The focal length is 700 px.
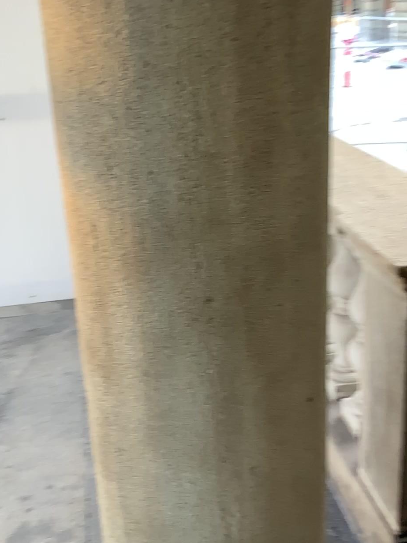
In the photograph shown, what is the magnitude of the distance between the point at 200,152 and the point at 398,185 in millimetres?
1245

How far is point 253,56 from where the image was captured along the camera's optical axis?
2.79ft

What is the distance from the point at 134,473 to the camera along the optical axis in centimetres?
109

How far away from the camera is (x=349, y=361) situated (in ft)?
7.50

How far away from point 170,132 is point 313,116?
0.21m

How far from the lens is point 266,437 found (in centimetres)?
106

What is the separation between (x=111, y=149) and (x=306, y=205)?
0.93ft

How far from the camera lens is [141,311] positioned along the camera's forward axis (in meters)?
0.97

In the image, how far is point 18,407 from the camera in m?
2.90

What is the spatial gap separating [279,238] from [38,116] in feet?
9.60

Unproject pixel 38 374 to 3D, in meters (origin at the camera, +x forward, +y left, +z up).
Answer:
(3.15, 0.74, -0.46)

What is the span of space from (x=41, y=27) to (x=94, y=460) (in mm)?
671

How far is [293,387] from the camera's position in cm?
106

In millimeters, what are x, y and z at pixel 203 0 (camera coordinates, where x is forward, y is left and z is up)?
(813, -1, 315)

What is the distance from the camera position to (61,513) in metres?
2.28

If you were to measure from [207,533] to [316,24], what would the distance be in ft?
2.51

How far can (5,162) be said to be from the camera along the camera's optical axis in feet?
12.0

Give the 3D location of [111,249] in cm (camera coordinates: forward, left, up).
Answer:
(95, 12, 3)
